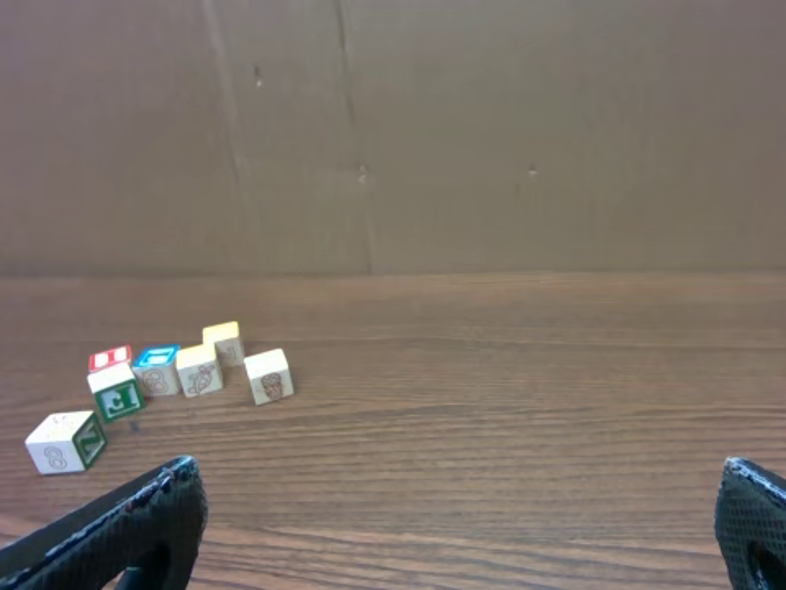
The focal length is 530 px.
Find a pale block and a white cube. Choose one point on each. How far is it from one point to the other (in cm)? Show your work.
Pale block: at (197, 358), depth ~ 43.6 cm
White cube: at (267, 366), depth ~ 42.2 cm
Gap across the image ~ 6.4 cm
Depth gap = 43.6 - 42.2 = 1.4 cm
Distance = sqrt(gap across the image**2 + depth gap**2) = sqrt(6.4**2 + 1.4**2) = 6.6 cm
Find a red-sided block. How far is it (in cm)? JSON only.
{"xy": [103, 359], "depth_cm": 44.1}
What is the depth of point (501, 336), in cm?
49.9
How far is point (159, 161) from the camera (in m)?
0.626
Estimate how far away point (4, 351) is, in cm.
52.7
